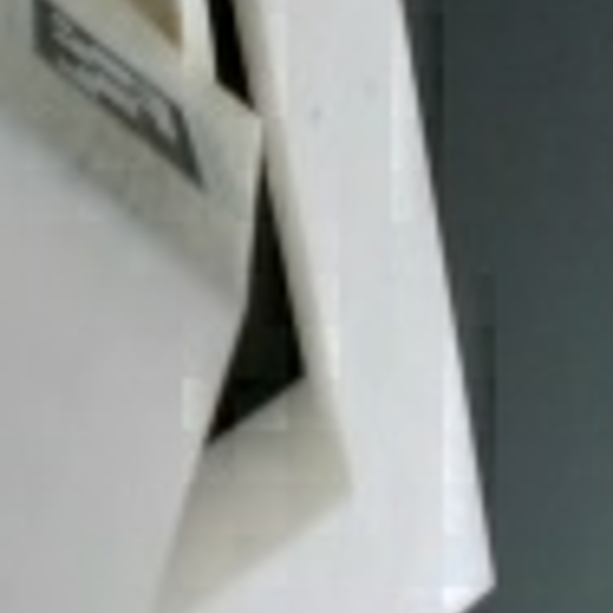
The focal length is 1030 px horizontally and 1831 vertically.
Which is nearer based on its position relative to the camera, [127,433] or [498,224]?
[127,433]

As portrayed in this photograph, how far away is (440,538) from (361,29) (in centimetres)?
4.9

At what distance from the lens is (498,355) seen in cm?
19.8

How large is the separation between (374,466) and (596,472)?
66 millimetres

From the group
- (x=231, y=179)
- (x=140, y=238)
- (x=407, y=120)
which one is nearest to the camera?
(x=140, y=238)

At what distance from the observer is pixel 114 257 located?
0.259ft

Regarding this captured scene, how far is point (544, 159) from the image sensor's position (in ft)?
0.634

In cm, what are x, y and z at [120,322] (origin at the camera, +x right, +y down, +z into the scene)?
(-1.5, 0.1, 8.0)

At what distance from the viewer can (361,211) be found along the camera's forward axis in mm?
153

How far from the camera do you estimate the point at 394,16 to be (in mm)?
149

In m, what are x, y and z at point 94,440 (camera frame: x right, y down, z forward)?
(-0.017, 0.006, 0.081)

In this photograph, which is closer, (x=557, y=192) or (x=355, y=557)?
(x=355, y=557)

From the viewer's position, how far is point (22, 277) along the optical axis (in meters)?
0.078

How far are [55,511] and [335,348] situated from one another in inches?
3.09

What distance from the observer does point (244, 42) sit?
0.492 ft

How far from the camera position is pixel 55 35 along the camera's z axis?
102mm

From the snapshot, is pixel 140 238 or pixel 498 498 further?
pixel 498 498

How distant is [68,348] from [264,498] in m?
0.091

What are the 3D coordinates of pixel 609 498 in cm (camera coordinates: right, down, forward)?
(5.9, 2.1, 21.0)

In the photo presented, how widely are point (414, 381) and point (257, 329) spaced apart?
3.3 centimetres

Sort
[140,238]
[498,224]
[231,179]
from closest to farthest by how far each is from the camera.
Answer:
[140,238] → [231,179] → [498,224]

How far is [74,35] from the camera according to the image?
0.107 meters

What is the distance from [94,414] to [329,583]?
0.087 meters
